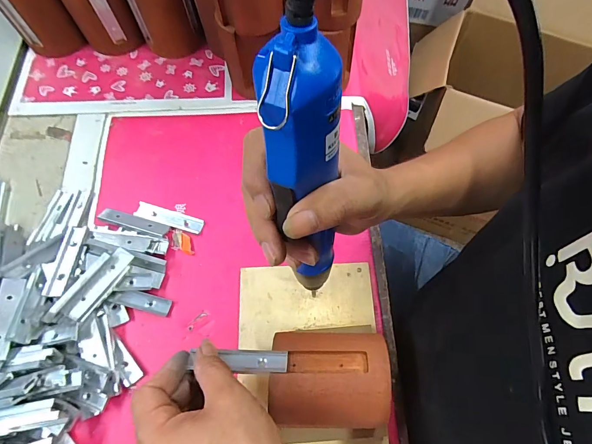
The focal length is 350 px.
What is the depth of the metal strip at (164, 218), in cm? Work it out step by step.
Opposite edges: (138, 207), (203, 229)
Physical span ≈ 8.1 cm
Apparent span = √((203 − 138)² + (229 − 207)²) = 69 px
Depth = focal length × physical span / apparent span = 350 × 8.1 / 69 = 41.1 cm
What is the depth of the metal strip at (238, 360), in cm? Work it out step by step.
Opposite edges: (189, 360), (288, 363)
Physical span ≈ 8.0 cm
Apparent span = √((288 − 189)² + (363 − 360)²) = 99 px
Depth = focal length × physical span / apparent span = 350 × 8.0 / 99 = 28.3 cm
